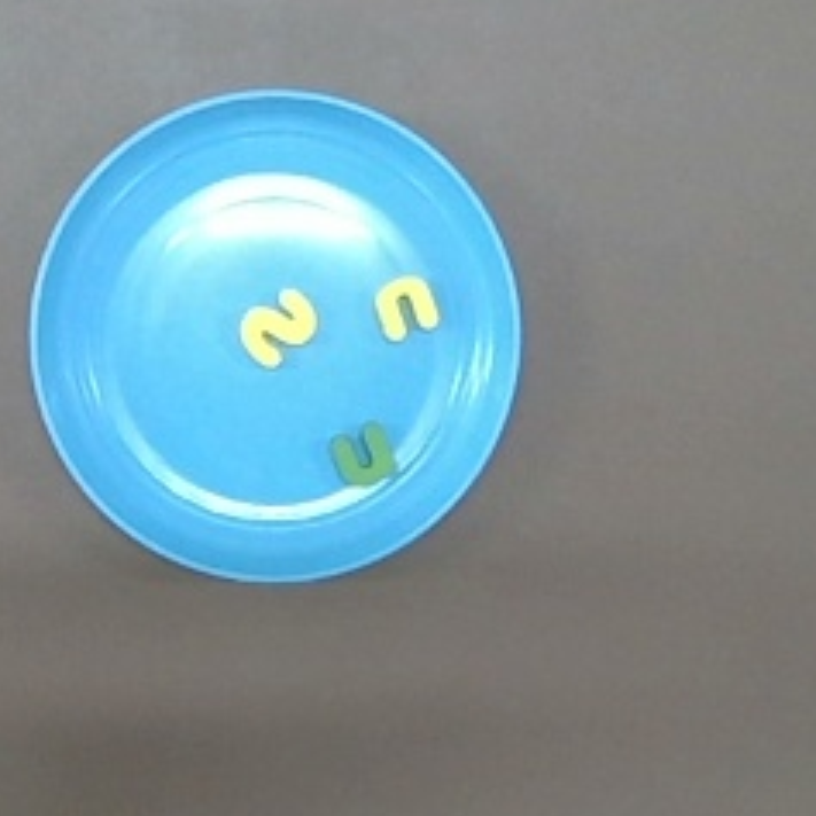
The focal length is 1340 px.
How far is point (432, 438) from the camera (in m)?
0.56
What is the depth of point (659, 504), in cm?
58.0
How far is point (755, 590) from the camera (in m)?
0.59
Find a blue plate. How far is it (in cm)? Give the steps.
Location: (273, 294)
Edges: (275, 91), (275, 580)
Size in the image = 580 − 91 = 489 px
Real size ≈ 19.7 cm
Depth = focal length × real size ÷ size in the image = 1340 × 19.7 ÷ 489 = 54.0 cm
